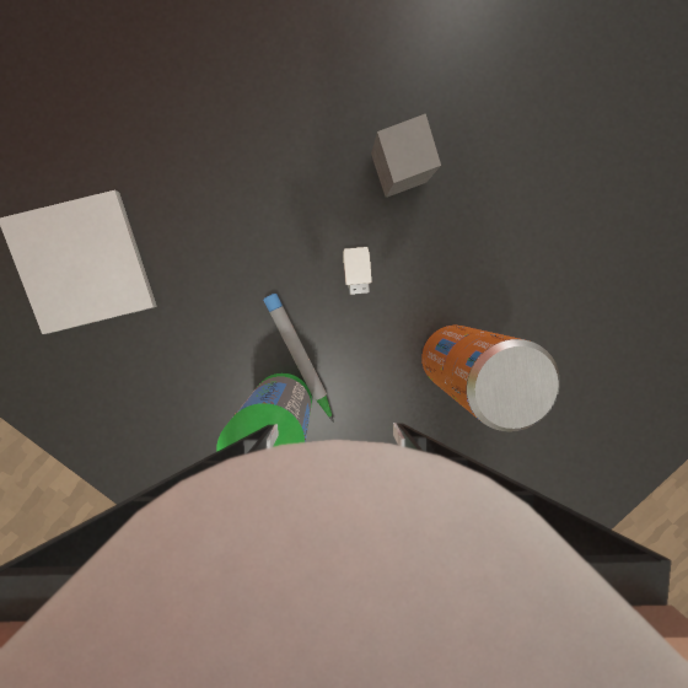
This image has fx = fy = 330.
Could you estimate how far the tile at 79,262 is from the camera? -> 12.3 inches.
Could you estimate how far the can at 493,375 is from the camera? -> 8.8 inches.
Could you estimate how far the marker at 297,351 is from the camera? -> 12.8 inches.
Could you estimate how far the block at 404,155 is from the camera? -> 10.9 inches.
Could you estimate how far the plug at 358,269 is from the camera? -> 12.6 inches.
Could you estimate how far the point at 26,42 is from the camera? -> 11.5 inches.
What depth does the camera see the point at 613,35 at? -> 12.2 inches.
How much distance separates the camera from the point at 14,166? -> 12.0 inches.
